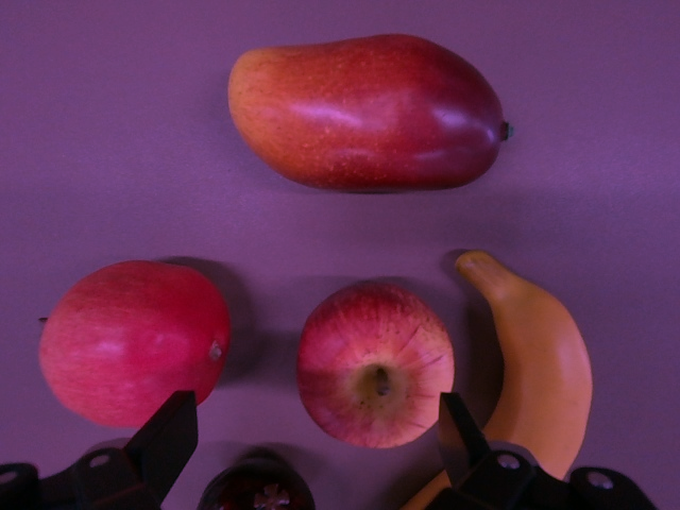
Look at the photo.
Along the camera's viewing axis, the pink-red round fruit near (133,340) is 16 centimetres out.
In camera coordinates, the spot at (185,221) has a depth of 22 centimetres.
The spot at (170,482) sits 13 centimetres from the camera.
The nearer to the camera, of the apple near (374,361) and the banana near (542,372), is the apple.
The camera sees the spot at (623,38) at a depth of 20 centimetres.
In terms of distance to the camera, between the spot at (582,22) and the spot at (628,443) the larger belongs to the spot at (628,443).
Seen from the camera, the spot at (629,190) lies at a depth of 22 centimetres.
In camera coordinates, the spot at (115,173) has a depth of 22 centimetres.
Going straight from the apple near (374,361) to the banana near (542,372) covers 9 centimetres.
